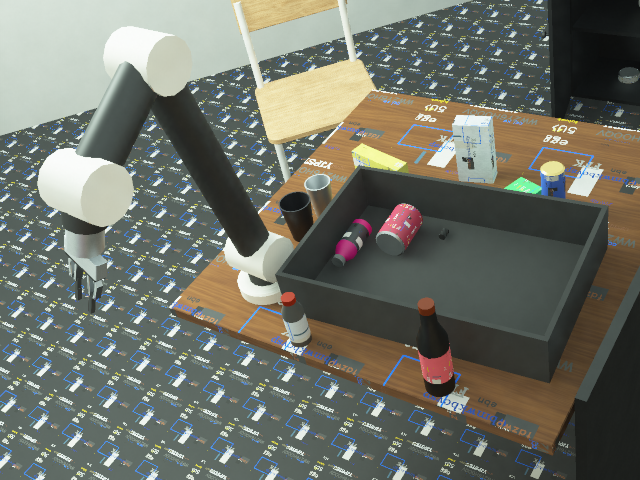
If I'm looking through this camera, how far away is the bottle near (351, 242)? about 198 centimeters
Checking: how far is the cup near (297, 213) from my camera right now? about 202 centimeters
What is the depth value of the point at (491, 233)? about 198 centimeters
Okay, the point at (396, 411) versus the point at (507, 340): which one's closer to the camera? the point at (507, 340)
